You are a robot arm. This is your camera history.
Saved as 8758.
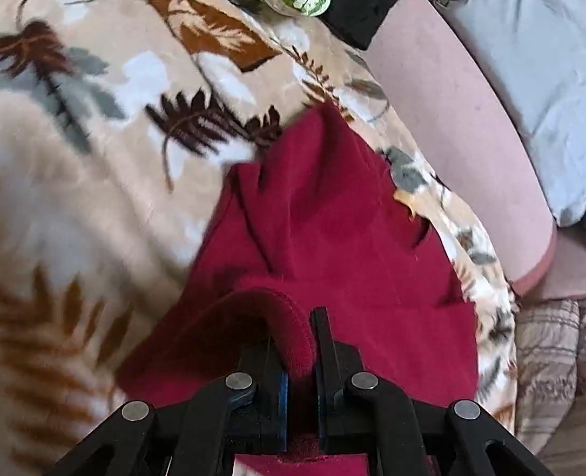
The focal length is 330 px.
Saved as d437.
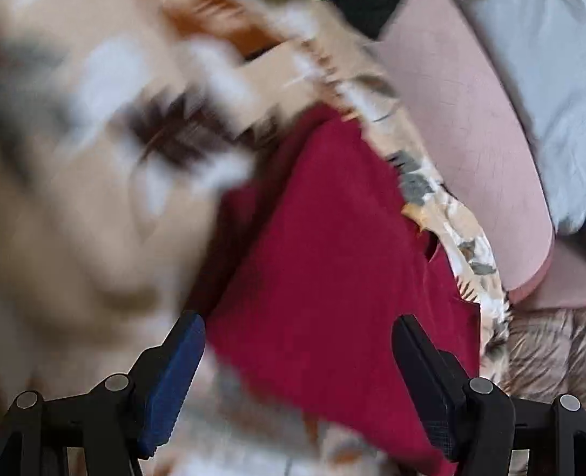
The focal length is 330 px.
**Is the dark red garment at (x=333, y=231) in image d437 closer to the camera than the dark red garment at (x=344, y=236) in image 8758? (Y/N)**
Y

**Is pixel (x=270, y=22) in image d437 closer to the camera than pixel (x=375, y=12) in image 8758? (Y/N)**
Y

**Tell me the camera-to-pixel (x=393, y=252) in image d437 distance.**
257mm

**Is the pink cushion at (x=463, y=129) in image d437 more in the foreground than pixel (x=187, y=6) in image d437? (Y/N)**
N

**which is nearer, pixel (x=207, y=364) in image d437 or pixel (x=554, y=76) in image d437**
Pixel (x=207, y=364) in image d437

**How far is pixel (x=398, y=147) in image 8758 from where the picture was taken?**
494mm

